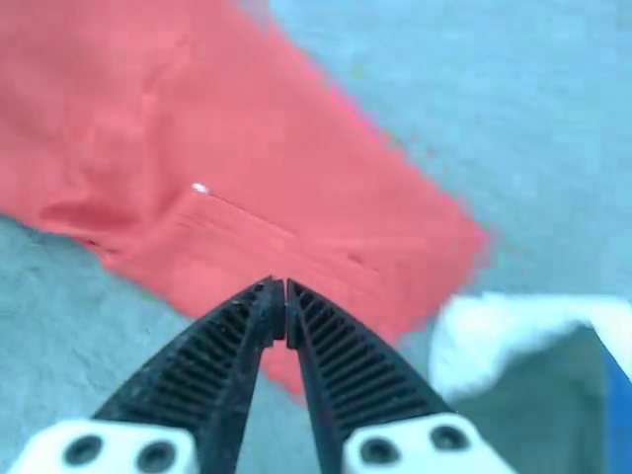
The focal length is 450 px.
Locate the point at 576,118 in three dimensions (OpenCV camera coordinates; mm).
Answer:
(151, -64, 257)

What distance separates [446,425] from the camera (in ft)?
0.26

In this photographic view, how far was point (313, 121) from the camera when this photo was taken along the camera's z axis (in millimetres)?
234

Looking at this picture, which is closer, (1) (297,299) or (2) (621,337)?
(1) (297,299)

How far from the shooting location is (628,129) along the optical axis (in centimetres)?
26.4

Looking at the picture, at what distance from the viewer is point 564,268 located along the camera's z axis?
27.6cm

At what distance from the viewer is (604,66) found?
25.3cm

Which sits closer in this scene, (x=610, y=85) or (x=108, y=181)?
(x=108, y=181)

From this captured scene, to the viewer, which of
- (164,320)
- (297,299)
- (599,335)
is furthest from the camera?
(599,335)

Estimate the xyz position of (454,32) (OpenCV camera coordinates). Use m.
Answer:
(0.075, -0.104, 0.235)

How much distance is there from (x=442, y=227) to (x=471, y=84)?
0.260 feet

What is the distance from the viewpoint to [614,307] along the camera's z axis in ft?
0.94

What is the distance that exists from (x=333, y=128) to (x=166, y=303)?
0.423 feet

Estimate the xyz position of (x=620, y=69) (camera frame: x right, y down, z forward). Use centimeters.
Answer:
(17.7, -9.2, 25.5)

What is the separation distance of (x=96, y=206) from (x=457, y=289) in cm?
20.5

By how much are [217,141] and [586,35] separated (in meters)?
0.21

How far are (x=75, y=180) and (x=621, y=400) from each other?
1.073 feet

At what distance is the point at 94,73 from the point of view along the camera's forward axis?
0.21m

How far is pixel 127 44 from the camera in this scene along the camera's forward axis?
213 millimetres

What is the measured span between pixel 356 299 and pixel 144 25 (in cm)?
17.8

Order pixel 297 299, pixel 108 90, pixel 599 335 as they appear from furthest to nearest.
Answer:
pixel 599 335 → pixel 108 90 → pixel 297 299

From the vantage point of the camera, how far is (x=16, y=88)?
210mm

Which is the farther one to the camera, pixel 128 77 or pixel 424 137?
pixel 424 137
